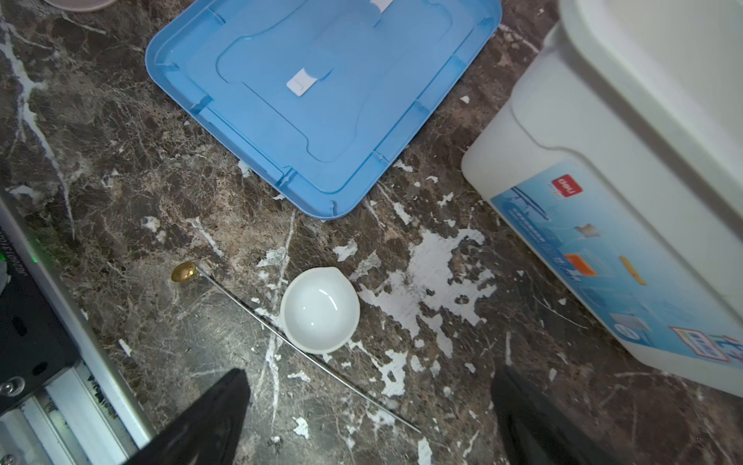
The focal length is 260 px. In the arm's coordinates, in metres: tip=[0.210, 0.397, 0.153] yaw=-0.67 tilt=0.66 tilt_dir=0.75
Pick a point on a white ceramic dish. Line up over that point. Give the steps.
White ceramic dish: at (318, 315)
Spot straight below the gripper: (349, 328)
Gap right in the picture ≈ -0.027 m
Gap up in the picture ≈ 0.009 m
Picture right, in the arm's axes = (cos(yaw), sin(yaw)) = (cos(-0.67), sin(-0.67)) = (0.784, -0.621)
Picture up, in the arm's axes = (-sin(yaw), cos(yaw)) = (0.621, 0.784)
Move = gap right × picture right + gap up × picture up = -0.027 × (0.784, -0.621) + 0.009 × (0.621, 0.784) = (-0.016, 0.024) m
New position = tip + move = (0.210, 0.397) + (-0.016, 0.024) = (0.194, 0.421) m
Length of the move = √((-0.016)² + 0.024²) = 0.029 m
Already lined up (within 0.02 m)? 0.029 ≥ 0.02, so no
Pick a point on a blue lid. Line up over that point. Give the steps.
Blue lid: at (313, 83)
Spot straight below the gripper: (349, 328)
Gap right in the picture ≈ -0.038 m
Gap up in the picture ≈ 0.227 m
Picture right, in the arm's axes = (cos(yaw), sin(yaw)) = (cos(-0.67), sin(-0.67)) = (0.784, -0.621)
Picture up, in the arm's axes = (-sin(yaw), cos(yaw)) = (0.621, 0.784)
Move = gap right × picture right + gap up × picture up = -0.038 × (0.784, -0.621) + 0.227 × (0.621, 0.784) = (0.111, 0.202) m
New position = tip + move = (0.210, 0.397) + (0.111, 0.202) = (0.321, 0.599) m
Length of the move = √(0.111² + 0.202²) = 0.230 m
Already lined up (within 0.02 m)? 0.230 ≥ 0.02, so no
